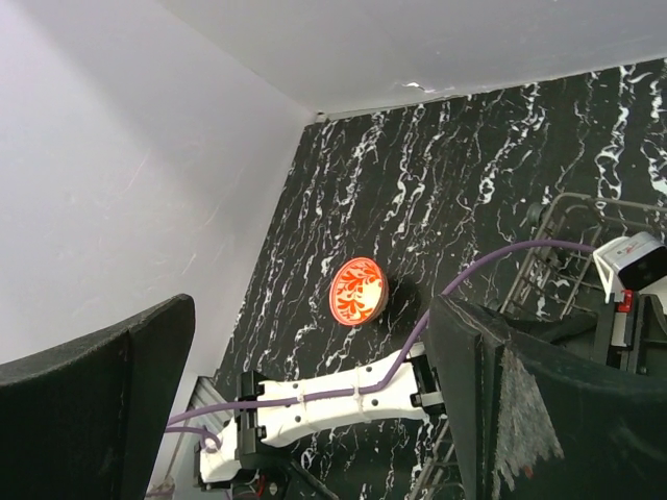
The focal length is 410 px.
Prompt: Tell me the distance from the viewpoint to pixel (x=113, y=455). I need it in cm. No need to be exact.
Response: Maybe 9 cm.

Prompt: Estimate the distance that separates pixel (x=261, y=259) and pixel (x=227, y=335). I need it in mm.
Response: Just about 205 mm.

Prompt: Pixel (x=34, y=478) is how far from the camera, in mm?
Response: Its depth is about 68 mm.

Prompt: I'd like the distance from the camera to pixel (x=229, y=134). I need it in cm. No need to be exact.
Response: The camera is 96 cm from pixel (x=229, y=134).

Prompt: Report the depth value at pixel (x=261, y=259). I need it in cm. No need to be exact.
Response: It's about 101 cm away.

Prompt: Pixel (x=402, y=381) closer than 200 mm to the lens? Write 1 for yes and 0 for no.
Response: 0

